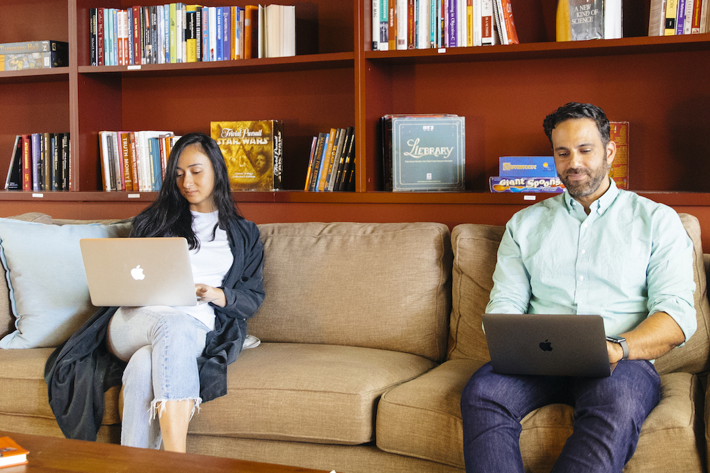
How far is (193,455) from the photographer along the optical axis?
5.87ft

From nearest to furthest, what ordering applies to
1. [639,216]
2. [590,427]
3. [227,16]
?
1. [590,427]
2. [639,216]
3. [227,16]

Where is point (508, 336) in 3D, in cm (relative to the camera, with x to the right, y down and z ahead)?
(33, 22, 208)

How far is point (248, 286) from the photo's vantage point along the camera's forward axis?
278 centimetres

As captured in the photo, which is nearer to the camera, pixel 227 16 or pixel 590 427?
pixel 590 427

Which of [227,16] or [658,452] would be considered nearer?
[658,452]

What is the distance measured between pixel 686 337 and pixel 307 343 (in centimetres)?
109

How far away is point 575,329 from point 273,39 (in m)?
1.77

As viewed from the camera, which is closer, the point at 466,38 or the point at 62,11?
the point at 466,38

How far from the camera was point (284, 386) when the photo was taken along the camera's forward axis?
2.37 metres

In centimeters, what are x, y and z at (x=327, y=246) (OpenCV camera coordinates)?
(-9, 3, 291)

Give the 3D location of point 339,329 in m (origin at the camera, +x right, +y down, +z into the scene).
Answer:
(-0.05, 0.28, 2.82)

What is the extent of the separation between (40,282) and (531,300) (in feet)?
4.74

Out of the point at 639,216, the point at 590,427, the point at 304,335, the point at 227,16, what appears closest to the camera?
the point at 590,427

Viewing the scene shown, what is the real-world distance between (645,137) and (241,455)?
1.75m

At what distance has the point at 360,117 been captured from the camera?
3.14 meters

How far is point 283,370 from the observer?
2.45 meters

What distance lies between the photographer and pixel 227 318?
2.64 metres

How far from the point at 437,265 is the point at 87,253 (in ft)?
3.38

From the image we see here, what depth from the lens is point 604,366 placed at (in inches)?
81.0

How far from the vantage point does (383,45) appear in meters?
3.17

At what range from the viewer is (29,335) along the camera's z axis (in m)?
2.74

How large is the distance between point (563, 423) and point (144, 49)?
84.9 inches
